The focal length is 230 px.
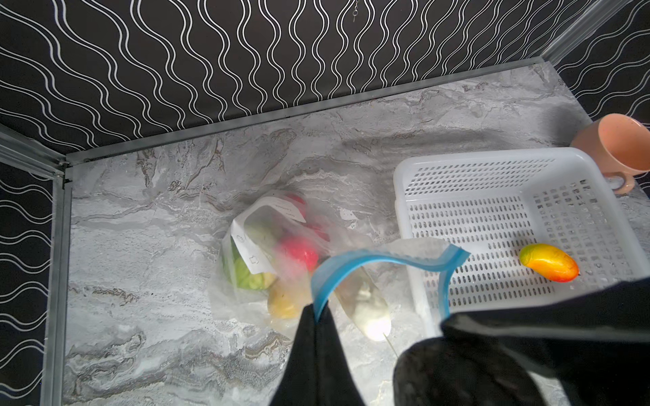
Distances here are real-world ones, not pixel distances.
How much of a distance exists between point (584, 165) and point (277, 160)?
525 millimetres

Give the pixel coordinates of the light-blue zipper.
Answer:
(369, 257)

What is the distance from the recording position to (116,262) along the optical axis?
37.2 cm

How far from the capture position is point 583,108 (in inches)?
23.44

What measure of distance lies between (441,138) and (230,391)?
0.572m

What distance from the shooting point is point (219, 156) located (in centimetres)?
44.4

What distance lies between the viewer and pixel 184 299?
0.362 meters

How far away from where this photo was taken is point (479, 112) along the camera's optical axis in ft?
1.724

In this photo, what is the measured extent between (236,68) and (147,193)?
264mm

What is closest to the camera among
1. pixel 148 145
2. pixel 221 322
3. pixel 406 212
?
pixel 406 212

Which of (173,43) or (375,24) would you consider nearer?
(173,43)

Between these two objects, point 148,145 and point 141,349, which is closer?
point 141,349

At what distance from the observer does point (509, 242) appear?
427 millimetres

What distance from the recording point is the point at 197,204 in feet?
1.350

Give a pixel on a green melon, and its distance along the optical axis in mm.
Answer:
[246,278], 314 mm

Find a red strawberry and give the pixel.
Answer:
(298, 251)

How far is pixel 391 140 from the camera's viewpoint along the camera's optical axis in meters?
0.485

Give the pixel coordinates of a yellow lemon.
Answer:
(285, 298)

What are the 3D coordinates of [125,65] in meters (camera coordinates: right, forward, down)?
(-0.294, 0.343, -0.175)

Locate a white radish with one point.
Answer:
[369, 308]

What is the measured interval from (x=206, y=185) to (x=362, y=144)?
315 mm

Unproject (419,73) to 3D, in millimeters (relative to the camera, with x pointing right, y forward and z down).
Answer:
(245, 553, -264)

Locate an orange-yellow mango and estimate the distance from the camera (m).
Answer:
(549, 263), 0.377 m
